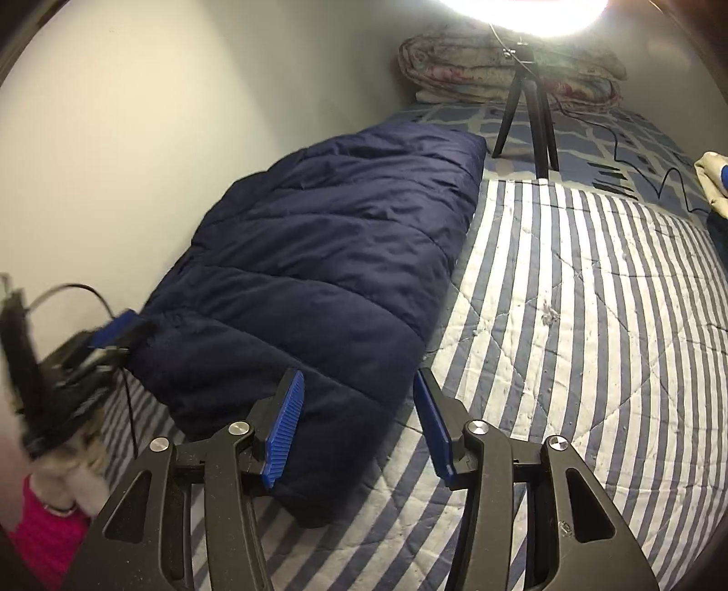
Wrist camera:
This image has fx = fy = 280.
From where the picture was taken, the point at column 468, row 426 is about 7.0cm away.
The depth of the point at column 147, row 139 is 29.9cm.
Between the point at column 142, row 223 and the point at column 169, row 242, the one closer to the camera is the point at column 142, row 223.
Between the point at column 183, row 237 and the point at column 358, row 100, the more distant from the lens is the point at column 358, row 100.
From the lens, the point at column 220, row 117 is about 39.8cm away.
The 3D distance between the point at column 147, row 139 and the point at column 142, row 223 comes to 14.6cm.
